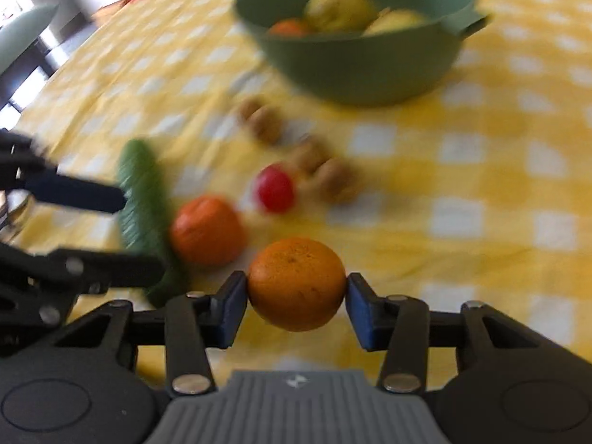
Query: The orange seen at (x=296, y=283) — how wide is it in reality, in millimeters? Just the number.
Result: 40
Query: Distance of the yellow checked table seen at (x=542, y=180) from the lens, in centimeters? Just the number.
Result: 19.3
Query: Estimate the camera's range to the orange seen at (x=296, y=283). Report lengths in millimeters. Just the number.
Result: 132
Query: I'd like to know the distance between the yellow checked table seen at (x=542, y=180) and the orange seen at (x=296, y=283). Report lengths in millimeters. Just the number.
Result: 176
